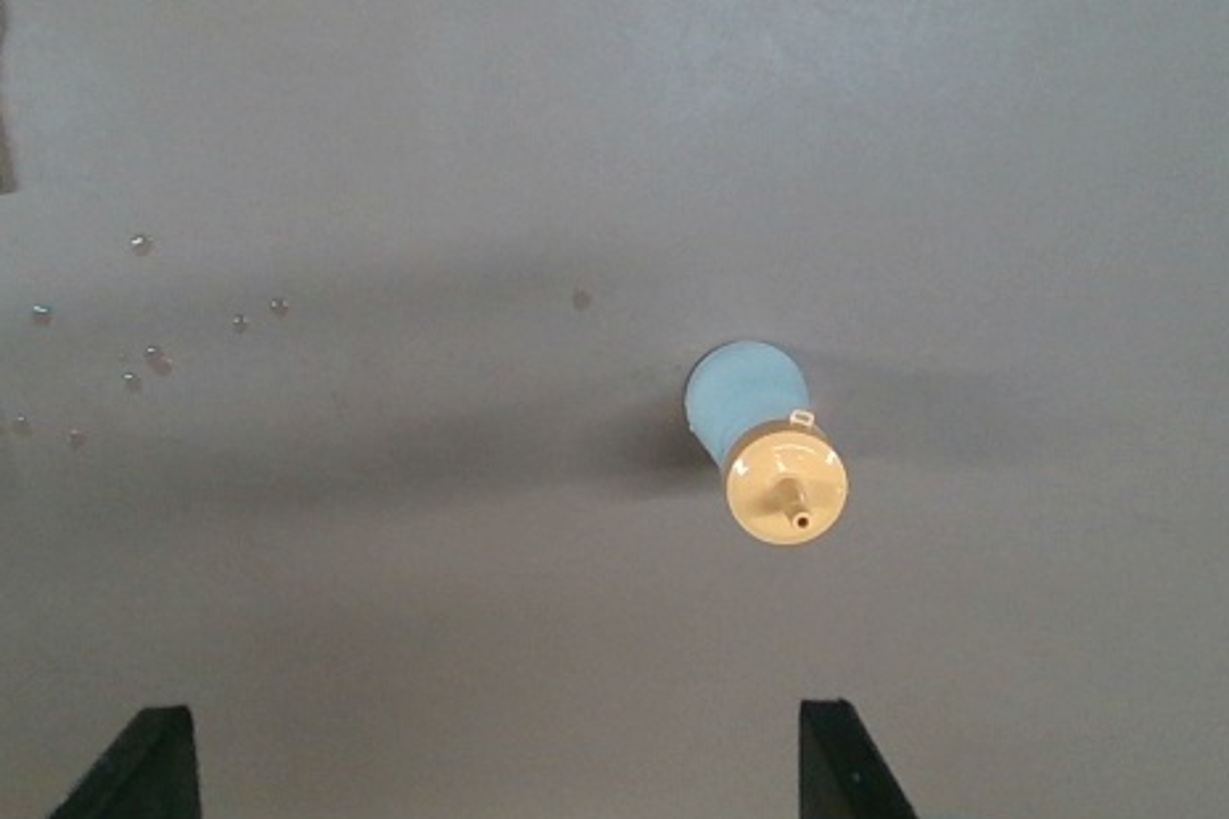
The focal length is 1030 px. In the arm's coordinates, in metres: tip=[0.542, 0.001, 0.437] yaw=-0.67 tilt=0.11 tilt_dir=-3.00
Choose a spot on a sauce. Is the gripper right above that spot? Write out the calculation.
Sauce: at (773, 450)
Going straight down, the gripper lands at: (600, 299)
Error right in the image ≈ 0.081 m
Error up in the image ≈ -0.043 m
Image right, in the arm's axes = (cos(yaw), sin(yaw)) = (cos(-0.67), sin(-0.67)) = (0.784, -0.621)
Image up, in the arm's axes = (-sin(yaw), cos(yaw)) = (0.621, 0.784)
Move = error right × image right + error up × image up = 0.081 × (0.784, -0.621) + (-0.043) × (0.621, 0.784) = (0.037, -0.084) m
Goal = tip + move = (0.542, 0.001) + (0.037, -0.084) = (0.579, -0.083) m
Length of the move = √(0.037² + (-0.084)²) = 0.092 m
Lined up (within 0.02 m)? 0.092 ≥ 0.02, so no
